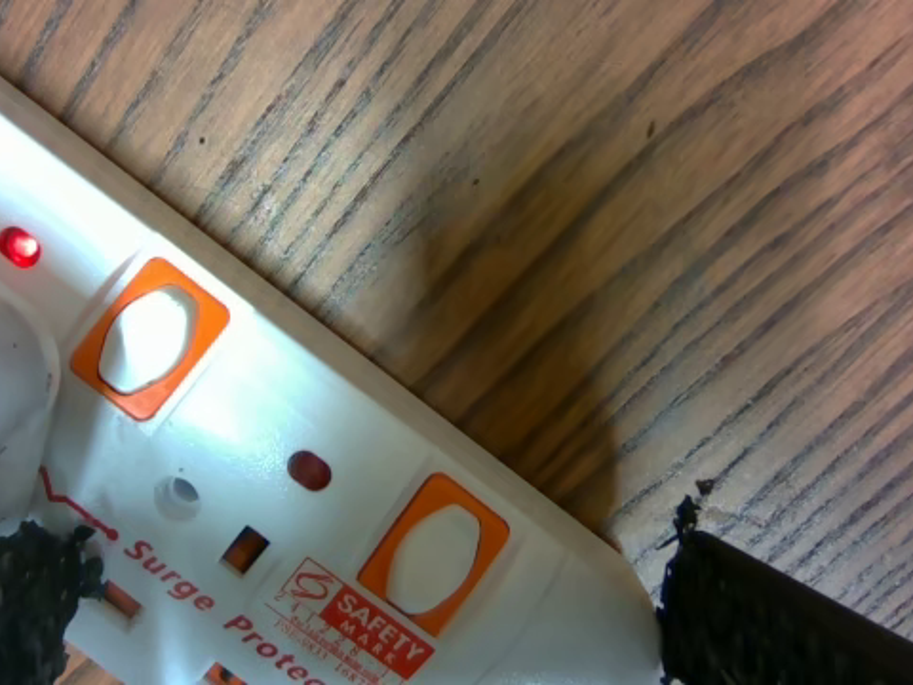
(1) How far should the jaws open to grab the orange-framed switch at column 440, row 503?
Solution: 16 millimetres
